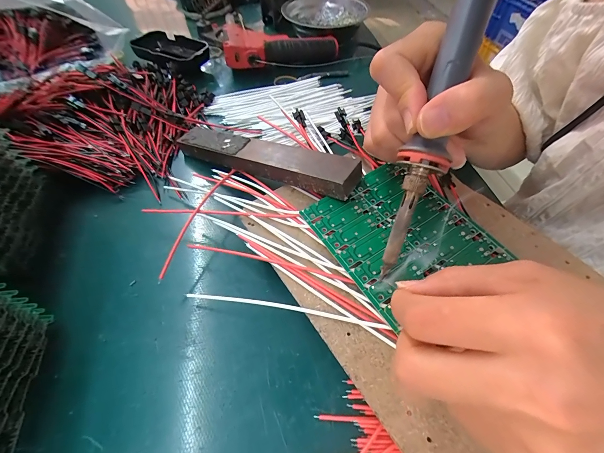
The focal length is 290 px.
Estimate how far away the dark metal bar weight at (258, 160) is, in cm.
24.7
